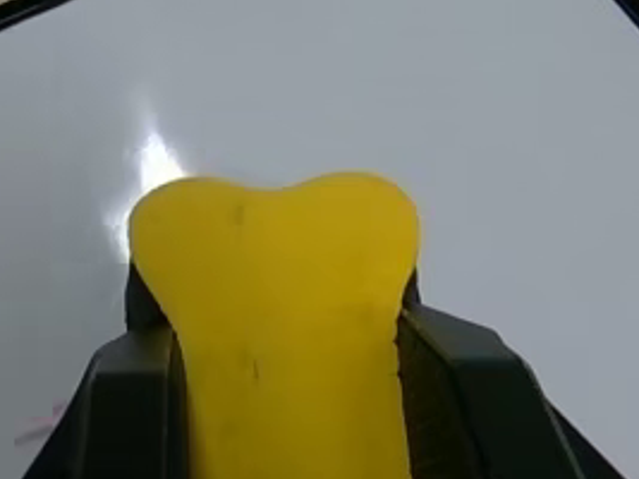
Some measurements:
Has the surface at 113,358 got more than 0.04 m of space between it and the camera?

yep

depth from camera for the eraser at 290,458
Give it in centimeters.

Approximately 9.0 cm.

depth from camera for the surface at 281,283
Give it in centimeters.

Somewhere near 10.3 cm.

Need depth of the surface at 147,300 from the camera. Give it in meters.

The camera is 0.102 m from the surface at 147,300.

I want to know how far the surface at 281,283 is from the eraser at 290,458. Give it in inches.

~0.8 in

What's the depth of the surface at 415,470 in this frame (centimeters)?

That's 9.1 cm.

